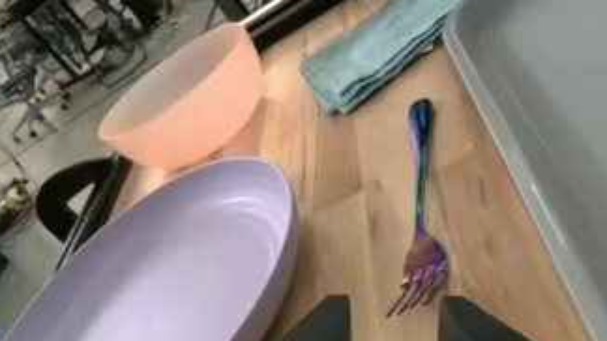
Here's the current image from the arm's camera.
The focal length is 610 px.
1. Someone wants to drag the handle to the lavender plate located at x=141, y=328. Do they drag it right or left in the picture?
Left.
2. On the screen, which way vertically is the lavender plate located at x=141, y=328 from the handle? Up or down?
Down.
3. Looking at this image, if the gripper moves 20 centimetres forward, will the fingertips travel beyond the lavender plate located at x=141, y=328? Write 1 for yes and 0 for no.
0
